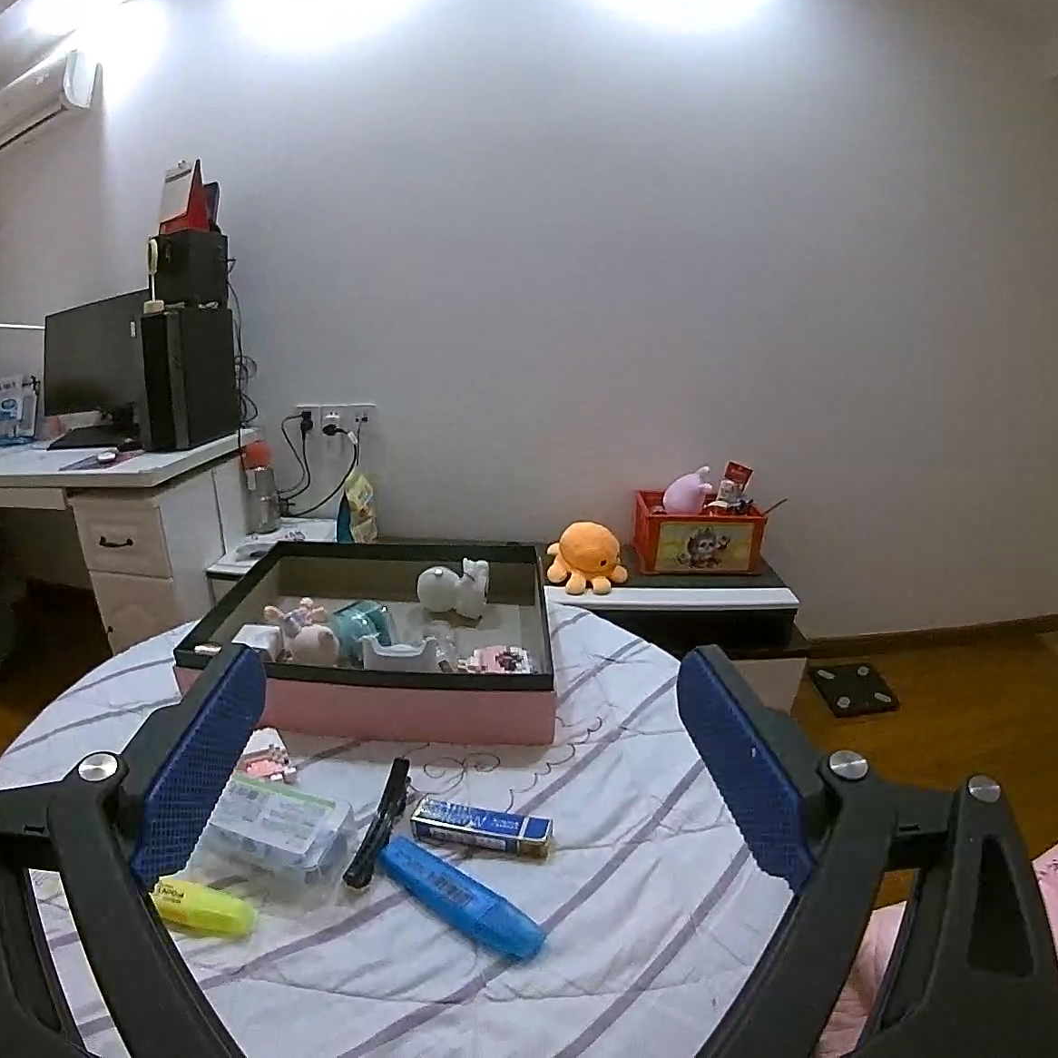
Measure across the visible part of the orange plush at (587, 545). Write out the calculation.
Real size ≈ 14.9 cm
Endpoints: (587, 522), (587, 586)
Apparent size = 586 − 522 = 64 px
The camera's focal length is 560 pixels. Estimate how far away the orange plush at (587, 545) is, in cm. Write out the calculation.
Distance = focal length × real size ÷ apparent size = 560 × 14.9 ÷ 64 = 130.4 cm
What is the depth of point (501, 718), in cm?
35.3
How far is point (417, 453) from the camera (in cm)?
155.5
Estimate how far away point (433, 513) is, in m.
1.596
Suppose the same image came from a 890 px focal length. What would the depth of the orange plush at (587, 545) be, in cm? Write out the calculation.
Distance = focal length × real size ÷ apparent size = 890 × 14.9 ÷ 64 = 207.2 cm
